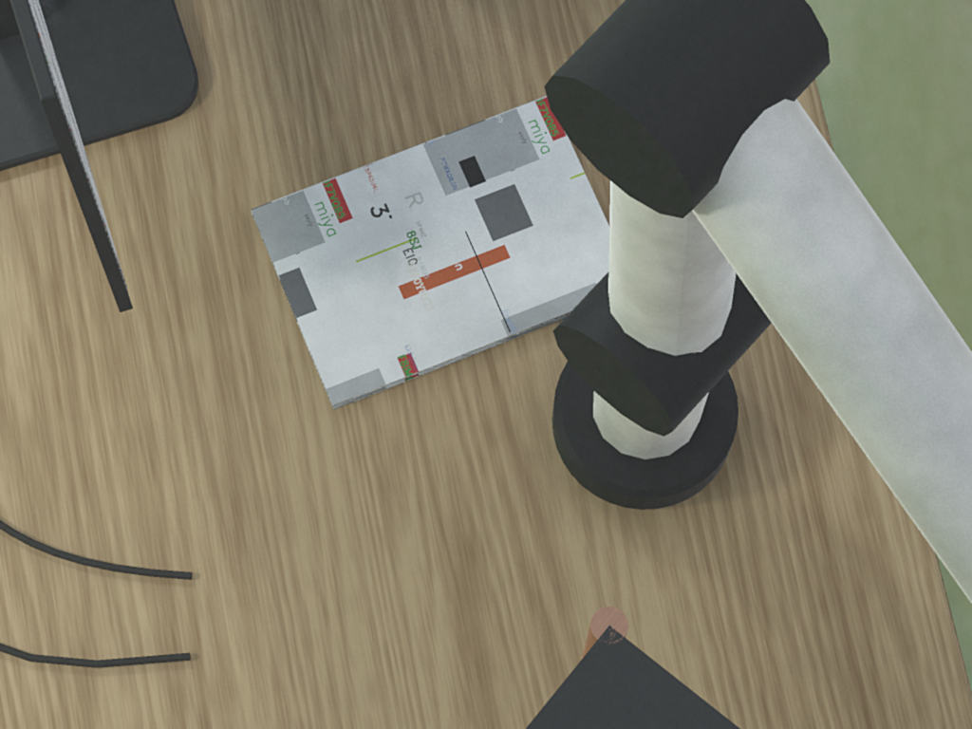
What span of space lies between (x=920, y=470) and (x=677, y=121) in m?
0.198

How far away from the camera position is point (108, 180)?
5.465 ft

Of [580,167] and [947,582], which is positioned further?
[947,582]

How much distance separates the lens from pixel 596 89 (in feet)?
3.633

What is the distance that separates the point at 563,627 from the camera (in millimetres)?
1585

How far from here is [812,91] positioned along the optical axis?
1.690m

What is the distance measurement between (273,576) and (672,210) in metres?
0.523

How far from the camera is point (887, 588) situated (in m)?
1.594

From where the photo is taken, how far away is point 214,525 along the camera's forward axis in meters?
1.601

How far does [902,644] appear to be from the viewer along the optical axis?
5.197 feet

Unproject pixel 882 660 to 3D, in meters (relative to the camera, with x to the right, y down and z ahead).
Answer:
(0.235, 0.175, 1.581)

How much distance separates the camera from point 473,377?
1.630 meters

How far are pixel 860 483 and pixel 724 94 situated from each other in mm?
549

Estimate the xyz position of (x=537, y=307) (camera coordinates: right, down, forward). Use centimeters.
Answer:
(3.2, -3.5, 163.5)

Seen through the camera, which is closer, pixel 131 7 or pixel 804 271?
pixel 804 271

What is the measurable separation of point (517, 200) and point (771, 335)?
178 millimetres

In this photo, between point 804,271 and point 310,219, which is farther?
point 310,219
